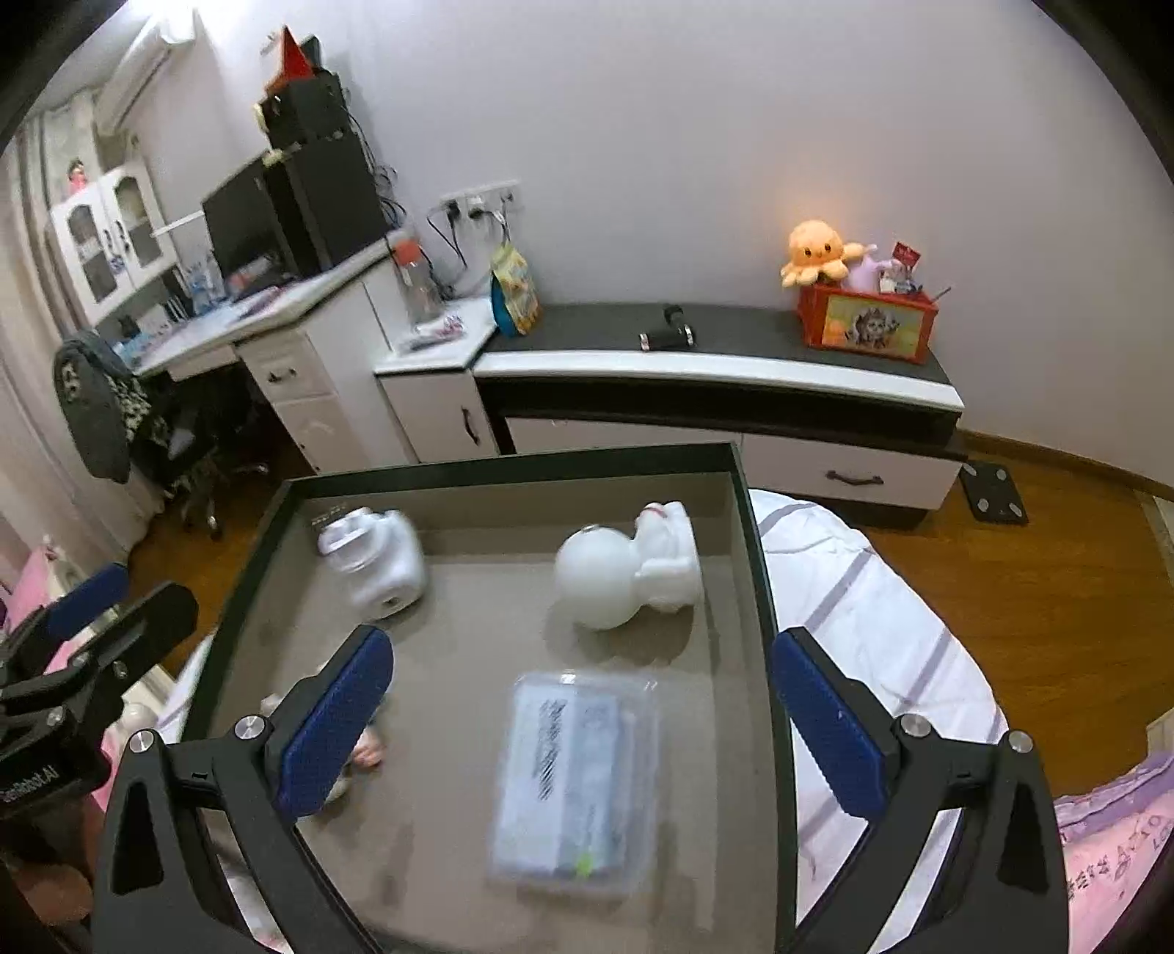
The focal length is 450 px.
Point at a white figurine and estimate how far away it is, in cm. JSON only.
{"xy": [605, 574], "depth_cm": 19.6}
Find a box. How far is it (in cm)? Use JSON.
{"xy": [890, 326], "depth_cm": 80.1}
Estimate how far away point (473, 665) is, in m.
0.22
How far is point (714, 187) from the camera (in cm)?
87.9
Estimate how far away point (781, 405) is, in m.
0.94
